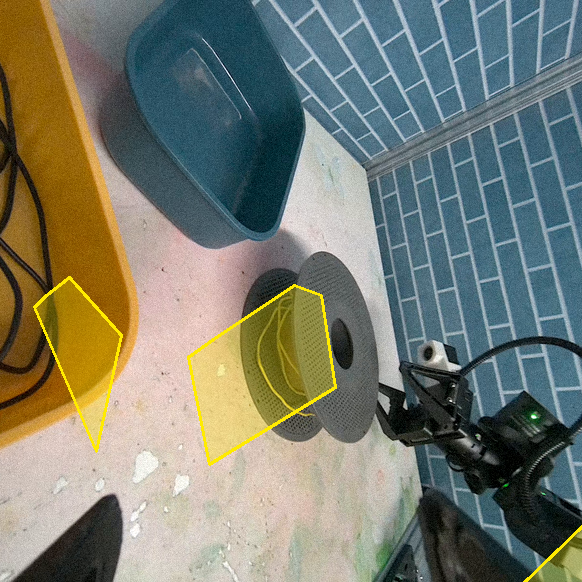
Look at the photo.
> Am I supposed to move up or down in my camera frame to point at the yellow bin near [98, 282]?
up
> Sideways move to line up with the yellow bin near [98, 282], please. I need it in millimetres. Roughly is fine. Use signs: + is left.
96
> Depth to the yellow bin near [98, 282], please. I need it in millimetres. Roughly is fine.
187
